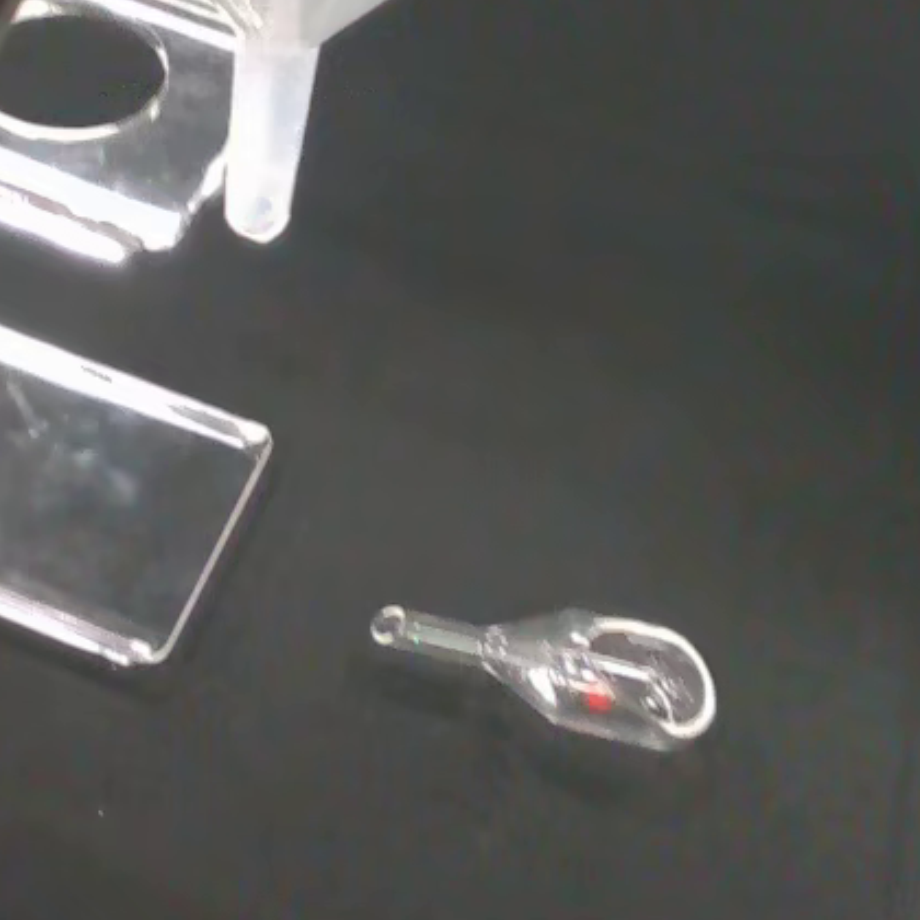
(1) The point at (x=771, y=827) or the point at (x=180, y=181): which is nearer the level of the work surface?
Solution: It's the point at (x=771, y=827).
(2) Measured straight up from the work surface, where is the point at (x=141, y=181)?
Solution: Its height is 18.4 cm.
